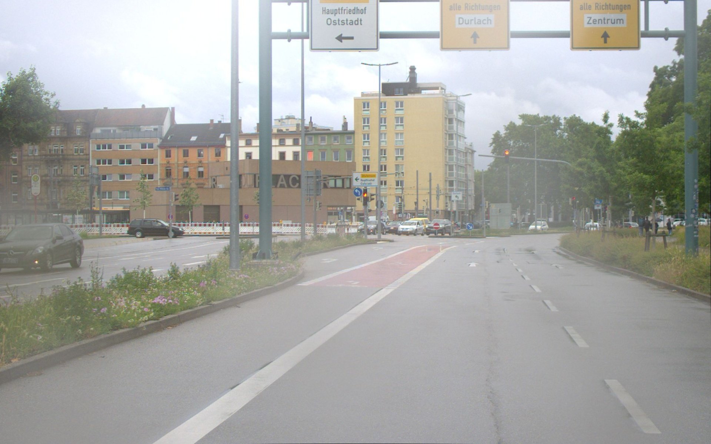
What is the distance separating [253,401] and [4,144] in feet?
210

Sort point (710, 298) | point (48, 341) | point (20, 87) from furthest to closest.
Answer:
1. point (20, 87)
2. point (710, 298)
3. point (48, 341)

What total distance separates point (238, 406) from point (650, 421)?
122 inches

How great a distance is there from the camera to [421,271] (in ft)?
116

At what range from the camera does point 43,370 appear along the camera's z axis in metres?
11.1

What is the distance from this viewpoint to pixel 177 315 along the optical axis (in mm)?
16593

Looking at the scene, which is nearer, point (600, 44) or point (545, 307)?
point (545, 307)

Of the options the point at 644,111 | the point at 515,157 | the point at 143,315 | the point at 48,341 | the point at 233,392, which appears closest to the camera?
the point at 233,392

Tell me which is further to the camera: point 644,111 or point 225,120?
point 644,111

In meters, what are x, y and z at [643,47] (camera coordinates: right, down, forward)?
(7.23, -4.20, 31.60)

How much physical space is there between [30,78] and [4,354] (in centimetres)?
6313

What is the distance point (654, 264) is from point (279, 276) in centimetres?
1318

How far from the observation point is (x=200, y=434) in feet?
27.4

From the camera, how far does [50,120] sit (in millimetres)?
70978

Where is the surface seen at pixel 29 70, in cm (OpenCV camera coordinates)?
(-1832, -825, 7180)

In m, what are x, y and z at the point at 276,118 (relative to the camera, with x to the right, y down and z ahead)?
(-1.93, -2.49, 32.01)

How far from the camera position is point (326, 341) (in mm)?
14683

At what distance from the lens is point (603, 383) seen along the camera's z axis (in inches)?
453

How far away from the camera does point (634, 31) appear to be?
31630 mm

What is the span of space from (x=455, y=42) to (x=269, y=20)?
471 cm

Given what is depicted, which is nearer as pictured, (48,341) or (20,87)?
(48,341)

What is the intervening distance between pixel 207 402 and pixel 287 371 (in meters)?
1.96

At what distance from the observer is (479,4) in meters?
31.7
